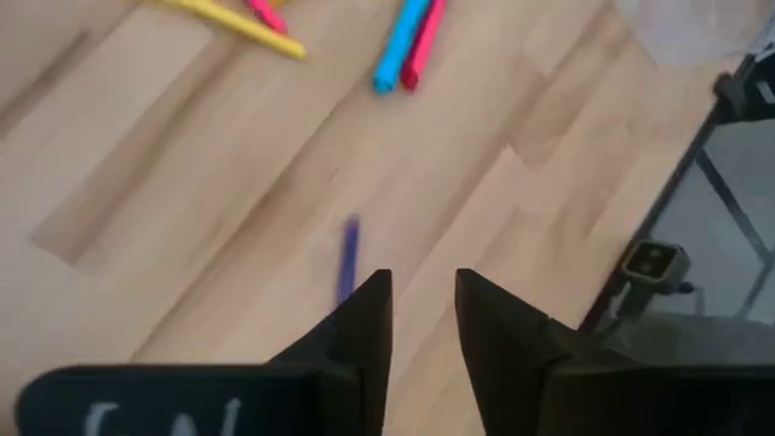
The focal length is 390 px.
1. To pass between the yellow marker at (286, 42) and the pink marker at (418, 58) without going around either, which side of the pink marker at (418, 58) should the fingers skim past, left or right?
left
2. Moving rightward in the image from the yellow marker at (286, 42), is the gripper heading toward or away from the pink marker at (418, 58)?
toward
